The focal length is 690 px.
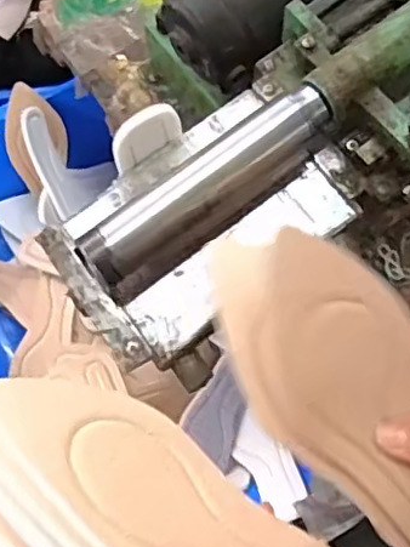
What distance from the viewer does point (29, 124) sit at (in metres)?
0.84

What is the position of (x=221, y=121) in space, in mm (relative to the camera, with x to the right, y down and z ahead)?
(12, -109, 485)

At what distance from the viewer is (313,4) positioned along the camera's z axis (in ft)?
1.61

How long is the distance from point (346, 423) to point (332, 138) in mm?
199

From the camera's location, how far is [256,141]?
1.401ft

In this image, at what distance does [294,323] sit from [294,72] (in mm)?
225

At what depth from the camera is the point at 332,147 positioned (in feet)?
1.55

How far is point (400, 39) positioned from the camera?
44.3 centimetres

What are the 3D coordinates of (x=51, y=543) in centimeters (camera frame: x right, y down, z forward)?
(-6.1, 10.7, 29.5)

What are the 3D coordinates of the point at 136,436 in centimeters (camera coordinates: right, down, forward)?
(-3.2, 7.5, 33.9)

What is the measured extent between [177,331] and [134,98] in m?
0.35

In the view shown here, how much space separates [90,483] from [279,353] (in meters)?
0.11

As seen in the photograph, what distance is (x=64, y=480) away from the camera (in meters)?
0.30

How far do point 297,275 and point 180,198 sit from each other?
112 mm

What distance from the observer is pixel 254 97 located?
48.5 centimetres

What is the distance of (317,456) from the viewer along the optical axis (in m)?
0.38

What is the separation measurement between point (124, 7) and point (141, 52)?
61 mm

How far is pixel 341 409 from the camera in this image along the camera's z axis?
36.7 cm
